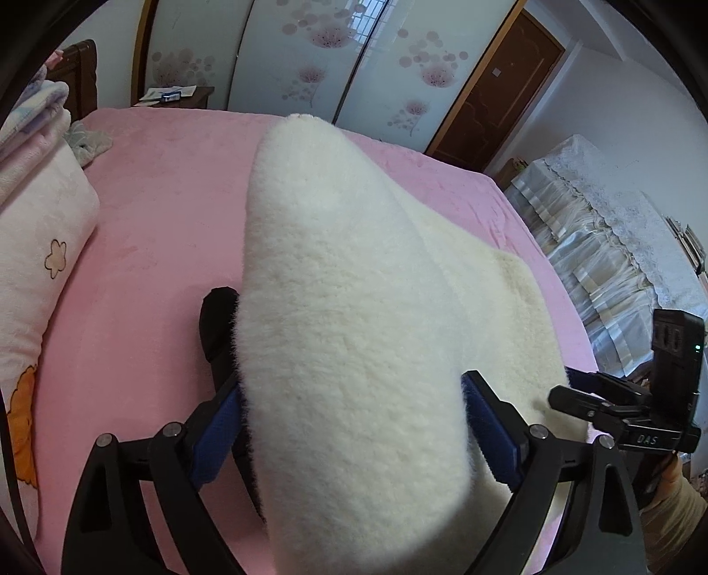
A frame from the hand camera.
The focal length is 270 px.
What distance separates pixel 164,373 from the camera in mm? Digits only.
331
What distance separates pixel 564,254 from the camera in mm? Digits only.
1221
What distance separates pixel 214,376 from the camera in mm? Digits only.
316
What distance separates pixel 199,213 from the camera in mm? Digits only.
521
